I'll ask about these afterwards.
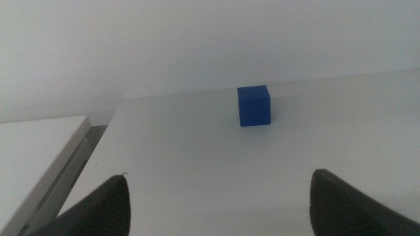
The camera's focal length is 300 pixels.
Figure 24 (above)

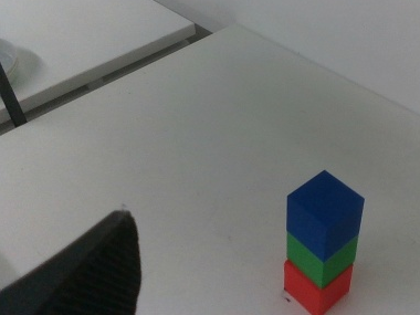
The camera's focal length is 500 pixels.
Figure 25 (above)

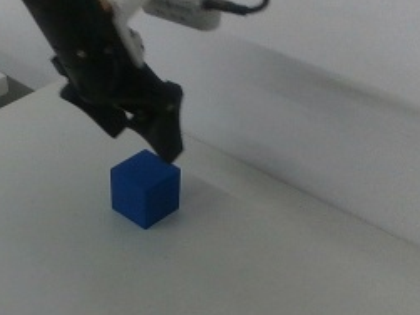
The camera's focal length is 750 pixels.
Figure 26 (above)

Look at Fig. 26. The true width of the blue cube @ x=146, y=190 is 69 millimetres.
